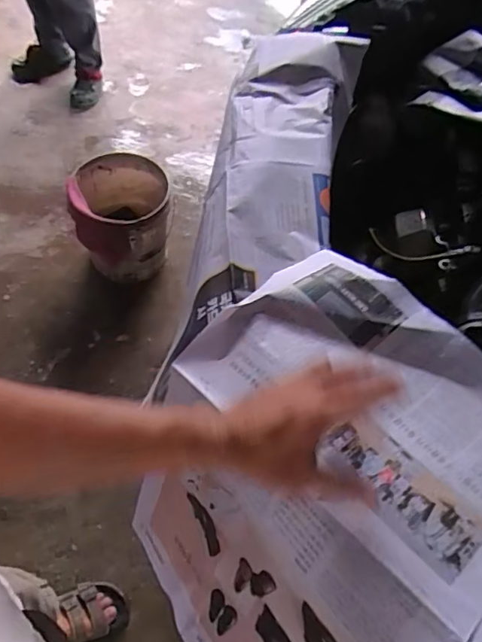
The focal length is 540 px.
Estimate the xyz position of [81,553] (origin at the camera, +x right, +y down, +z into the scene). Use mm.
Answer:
(-384, 559, 1306)

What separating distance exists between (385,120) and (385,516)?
2.893 ft

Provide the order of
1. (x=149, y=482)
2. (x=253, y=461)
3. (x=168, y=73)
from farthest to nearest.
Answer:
(x=168, y=73) → (x=149, y=482) → (x=253, y=461)

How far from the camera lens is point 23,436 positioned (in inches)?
15.89

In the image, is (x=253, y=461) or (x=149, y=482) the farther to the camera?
(x=149, y=482)

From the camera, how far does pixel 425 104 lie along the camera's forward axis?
106.1 cm

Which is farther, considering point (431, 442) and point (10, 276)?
point (10, 276)

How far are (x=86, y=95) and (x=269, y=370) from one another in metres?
1.884

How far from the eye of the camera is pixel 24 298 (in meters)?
1.652

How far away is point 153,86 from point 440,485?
214.2 cm

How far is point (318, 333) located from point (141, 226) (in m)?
0.979

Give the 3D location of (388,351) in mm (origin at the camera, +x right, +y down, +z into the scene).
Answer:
(170, 34, 626)

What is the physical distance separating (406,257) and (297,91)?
14.09 inches

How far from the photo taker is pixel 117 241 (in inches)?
60.02

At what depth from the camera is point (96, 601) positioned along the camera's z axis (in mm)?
1220

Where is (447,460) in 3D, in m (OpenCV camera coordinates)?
(0.209, 0.141, 0.557)

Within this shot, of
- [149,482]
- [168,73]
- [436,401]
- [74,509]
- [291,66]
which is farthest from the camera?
[168,73]

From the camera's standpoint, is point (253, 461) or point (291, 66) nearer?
point (253, 461)

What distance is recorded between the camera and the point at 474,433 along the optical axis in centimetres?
57.9

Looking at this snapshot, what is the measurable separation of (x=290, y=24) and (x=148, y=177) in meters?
0.727

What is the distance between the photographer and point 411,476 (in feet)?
1.777

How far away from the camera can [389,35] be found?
109.1 cm

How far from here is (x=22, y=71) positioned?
213.4cm
